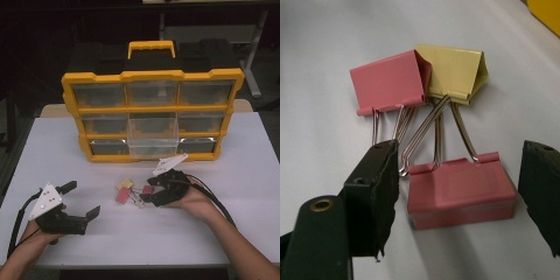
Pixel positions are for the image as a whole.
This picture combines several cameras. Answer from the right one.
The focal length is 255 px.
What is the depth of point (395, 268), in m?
0.106
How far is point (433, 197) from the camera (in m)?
0.101
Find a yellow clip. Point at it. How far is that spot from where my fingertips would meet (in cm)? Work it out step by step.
Where the fingertips would meet: at (454, 155), depth ≈ 11.2 cm
Yellow clip: at (453, 73), depth ≈ 13.6 cm
Ahead = object depth - fingertip depth = 13.6 - 11.2 = 2.4 cm
Right of the fingertips ≈ 0.1 cm
Down from the fingertips ≈ -4.2 cm
Straight-line distance = √(ahead² + right² + down²) = √(2.4² + 0.1² + (-4.2)²) = 4.8 cm
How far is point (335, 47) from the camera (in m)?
0.188
